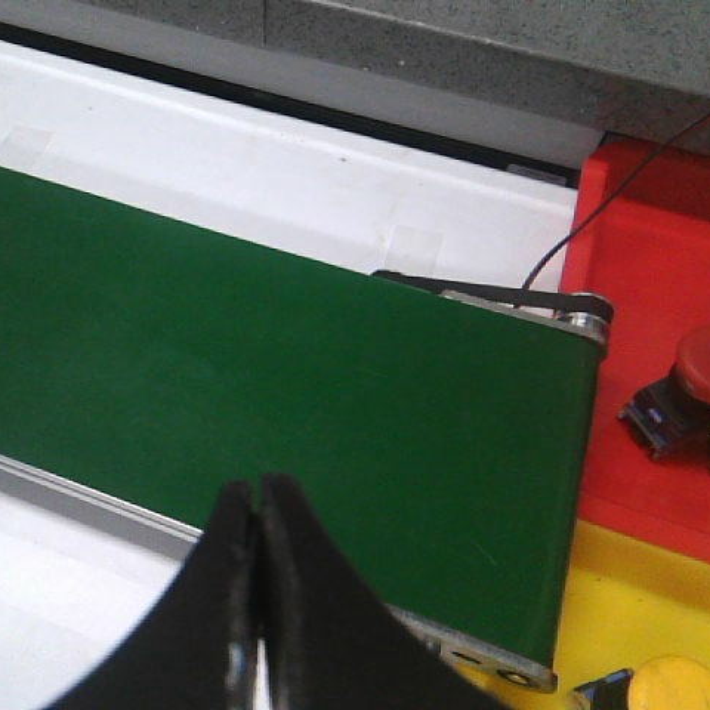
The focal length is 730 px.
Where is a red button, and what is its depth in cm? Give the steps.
Location: (703, 363)
Edges: (703, 327), (703, 401)
Size in pixels = 401 - 327 = 74 px
True size ~ 3.4 cm
Distance = focal length * true size / size in pixels = 730 * 3.4 / 74 = 33.5 cm
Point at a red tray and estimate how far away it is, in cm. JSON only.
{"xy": [657, 255], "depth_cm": 44.6}
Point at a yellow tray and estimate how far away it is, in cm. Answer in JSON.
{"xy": [639, 602], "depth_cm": 34.3}
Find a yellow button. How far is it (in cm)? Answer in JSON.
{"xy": [673, 681], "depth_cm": 25.8}
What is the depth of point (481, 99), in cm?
44.2
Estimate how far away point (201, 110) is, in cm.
52.4
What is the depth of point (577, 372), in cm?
33.1
